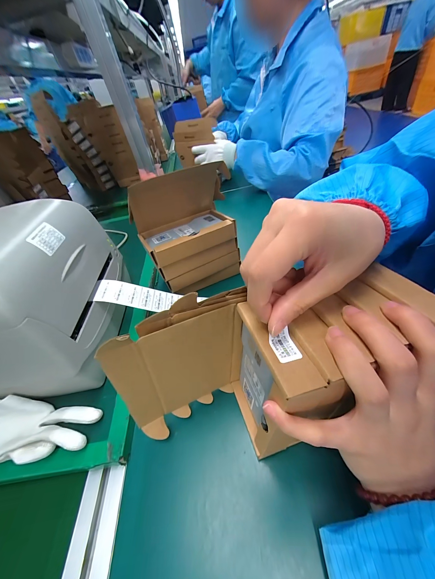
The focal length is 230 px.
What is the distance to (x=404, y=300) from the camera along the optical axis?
0.521 ft

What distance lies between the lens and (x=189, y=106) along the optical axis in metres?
0.77

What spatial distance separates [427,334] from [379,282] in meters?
0.05

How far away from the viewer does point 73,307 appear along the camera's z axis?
0.25 meters

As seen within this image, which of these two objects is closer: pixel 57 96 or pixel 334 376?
pixel 334 376

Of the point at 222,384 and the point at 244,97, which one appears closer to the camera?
the point at 222,384

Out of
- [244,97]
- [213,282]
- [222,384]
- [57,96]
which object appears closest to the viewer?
[222,384]

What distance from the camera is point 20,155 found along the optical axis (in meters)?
0.59

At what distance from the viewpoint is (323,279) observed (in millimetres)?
140

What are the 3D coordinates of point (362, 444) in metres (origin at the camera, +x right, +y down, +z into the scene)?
(0.090, 0.096, 0.140)

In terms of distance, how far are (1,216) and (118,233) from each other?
1.096ft

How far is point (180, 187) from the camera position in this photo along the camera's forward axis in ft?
1.01

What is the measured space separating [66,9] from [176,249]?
1.629ft

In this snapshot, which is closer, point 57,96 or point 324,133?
point 324,133

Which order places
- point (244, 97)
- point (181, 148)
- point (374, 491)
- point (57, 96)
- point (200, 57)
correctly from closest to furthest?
1. point (374, 491)
2. point (181, 148)
3. point (244, 97)
4. point (200, 57)
5. point (57, 96)

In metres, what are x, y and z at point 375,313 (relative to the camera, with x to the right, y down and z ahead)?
(0.111, 0.017, 0.158)

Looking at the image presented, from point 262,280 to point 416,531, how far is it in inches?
6.21

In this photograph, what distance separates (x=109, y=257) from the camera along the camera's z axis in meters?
0.35

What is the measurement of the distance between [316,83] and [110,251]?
1.892 feet

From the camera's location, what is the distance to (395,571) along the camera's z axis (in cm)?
12.0

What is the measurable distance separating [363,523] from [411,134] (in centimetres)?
30.5

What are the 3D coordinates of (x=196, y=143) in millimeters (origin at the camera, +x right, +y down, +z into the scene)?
(-62, -422, 653)

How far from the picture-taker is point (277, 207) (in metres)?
0.14
